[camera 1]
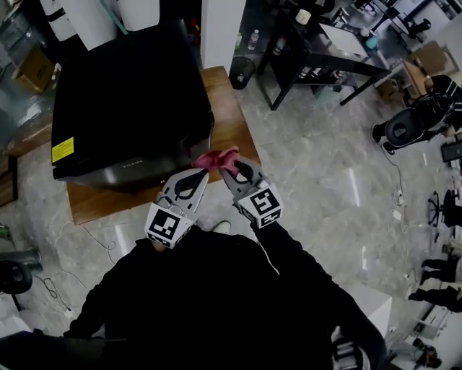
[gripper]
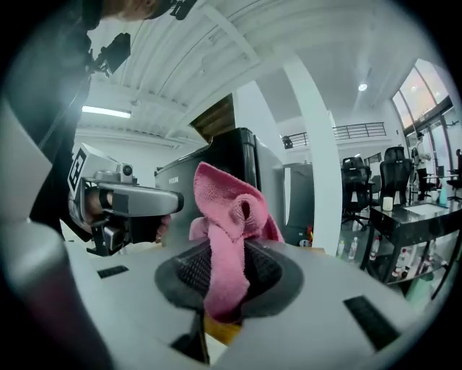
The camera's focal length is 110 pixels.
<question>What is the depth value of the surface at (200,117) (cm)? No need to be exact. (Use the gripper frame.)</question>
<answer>229 centimeters</answer>
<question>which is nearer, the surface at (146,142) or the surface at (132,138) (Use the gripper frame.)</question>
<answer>the surface at (132,138)</answer>
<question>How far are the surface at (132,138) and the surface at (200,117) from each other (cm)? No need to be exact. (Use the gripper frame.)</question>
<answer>190 centimeters</answer>
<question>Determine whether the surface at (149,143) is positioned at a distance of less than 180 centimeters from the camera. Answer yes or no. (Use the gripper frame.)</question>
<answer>no</answer>
